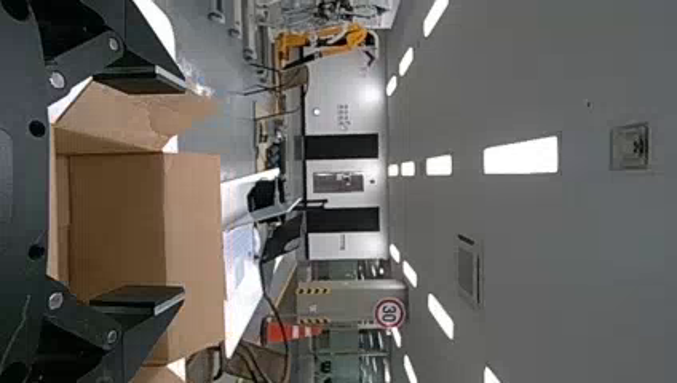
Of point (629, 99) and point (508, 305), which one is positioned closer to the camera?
point (629, 99)

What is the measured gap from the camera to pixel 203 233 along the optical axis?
394 mm

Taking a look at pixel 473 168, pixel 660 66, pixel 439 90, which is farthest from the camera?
pixel 439 90

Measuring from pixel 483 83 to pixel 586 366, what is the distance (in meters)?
2.773

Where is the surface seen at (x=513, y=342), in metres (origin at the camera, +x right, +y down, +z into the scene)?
(1.645, 1.445, 3.240)

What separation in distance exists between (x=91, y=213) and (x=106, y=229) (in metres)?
0.021

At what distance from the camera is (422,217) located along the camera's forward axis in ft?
20.899

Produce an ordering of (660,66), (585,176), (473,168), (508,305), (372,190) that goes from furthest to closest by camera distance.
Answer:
(372,190)
(473,168)
(508,305)
(585,176)
(660,66)

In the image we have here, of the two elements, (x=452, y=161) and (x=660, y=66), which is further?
(x=452, y=161)

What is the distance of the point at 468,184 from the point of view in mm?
4222

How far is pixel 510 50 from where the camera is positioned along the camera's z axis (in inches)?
125.34

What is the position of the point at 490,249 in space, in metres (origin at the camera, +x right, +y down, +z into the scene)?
(1.613, 0.639, 3.661)

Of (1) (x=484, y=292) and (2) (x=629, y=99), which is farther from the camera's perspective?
(1) (x=484, y=292)

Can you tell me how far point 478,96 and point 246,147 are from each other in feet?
9.084

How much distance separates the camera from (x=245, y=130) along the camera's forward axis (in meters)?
4.131

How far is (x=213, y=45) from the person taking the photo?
3261mm

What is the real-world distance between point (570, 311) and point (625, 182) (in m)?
1.036

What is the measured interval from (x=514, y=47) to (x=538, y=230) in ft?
5.425

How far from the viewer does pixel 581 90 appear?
7.481 ft

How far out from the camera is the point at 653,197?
1.785 metres

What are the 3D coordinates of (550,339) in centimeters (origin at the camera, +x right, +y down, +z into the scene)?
(165.3, 117.4, 268.5)

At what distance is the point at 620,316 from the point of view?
2.002 m

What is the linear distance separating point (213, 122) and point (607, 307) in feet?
10.936
